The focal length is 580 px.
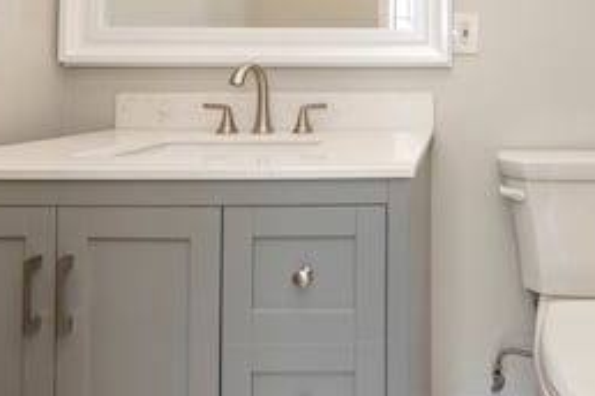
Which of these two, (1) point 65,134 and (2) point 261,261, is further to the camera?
(1) point 65,134

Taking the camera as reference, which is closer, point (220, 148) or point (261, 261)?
point (261, 261)

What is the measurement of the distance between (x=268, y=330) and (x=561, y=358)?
1.62 ft

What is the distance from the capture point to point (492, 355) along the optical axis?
1534 millimetres

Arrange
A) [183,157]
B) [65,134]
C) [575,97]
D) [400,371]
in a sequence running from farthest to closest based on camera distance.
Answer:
[65,134] → [575,97] → [183,157] → [400,371]

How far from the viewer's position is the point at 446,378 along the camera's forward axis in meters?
1.57

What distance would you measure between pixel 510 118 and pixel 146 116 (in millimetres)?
966

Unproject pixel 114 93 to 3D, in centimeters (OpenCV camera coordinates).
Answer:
(-46, -29, 169)

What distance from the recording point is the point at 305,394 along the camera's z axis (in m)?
0.91

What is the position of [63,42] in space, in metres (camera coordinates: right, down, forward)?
(-0.57, -0.41, 1.65)

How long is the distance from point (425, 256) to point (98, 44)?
40.4 inches

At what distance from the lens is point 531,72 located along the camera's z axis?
4.61 ft

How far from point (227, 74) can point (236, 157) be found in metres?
0.55

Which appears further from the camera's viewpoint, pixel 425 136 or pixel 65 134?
pixel 65 134

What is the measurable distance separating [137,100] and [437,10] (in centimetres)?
83

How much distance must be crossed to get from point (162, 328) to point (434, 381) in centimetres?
90

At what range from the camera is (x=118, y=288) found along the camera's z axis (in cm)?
97

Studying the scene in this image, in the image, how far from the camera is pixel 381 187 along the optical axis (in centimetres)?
85

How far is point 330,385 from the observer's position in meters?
0.90

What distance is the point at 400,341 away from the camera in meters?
0.86

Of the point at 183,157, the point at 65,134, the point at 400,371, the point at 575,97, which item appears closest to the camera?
the point at 400,371

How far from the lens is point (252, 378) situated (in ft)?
3.04

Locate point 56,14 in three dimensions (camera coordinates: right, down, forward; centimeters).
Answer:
(-59, -49, 164)
